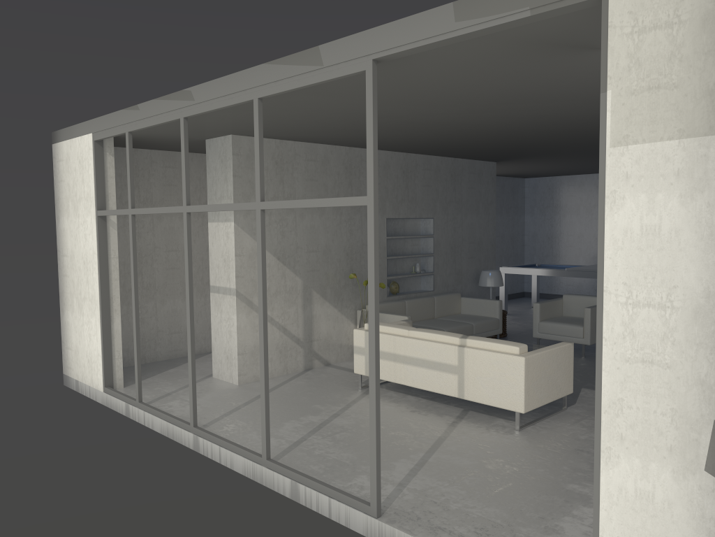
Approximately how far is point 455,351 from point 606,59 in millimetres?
3183

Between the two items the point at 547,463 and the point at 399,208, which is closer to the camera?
the point at 547,463

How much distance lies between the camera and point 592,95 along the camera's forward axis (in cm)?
437

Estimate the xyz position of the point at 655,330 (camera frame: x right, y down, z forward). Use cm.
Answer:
(110, 23, 228)

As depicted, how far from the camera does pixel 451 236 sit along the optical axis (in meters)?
8.62

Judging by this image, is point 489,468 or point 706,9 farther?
point 489,468

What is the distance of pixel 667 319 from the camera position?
2248mm

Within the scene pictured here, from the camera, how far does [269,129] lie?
5.79 m

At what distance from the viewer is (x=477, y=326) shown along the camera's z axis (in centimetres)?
769

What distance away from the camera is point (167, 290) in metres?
7.45

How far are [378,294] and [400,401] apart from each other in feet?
8.40

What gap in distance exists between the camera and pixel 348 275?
727 cm

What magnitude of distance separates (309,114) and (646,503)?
3.71 m

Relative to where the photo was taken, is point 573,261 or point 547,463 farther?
point 573,261

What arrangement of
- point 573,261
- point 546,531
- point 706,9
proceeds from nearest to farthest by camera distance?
1. point 706,9
2. point 546,531
3. point 573,261

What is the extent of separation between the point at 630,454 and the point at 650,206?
943 millimetres

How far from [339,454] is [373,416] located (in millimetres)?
1128

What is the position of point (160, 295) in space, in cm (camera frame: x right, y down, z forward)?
(-235, 32, 738)

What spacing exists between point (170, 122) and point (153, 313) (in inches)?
111

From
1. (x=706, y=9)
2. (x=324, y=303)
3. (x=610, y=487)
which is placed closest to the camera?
(x=706, y=9)

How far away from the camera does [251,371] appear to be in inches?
251

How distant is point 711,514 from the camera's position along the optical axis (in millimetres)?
2179

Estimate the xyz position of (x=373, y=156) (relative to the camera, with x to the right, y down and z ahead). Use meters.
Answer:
(0.08, -0.59, 3.26)
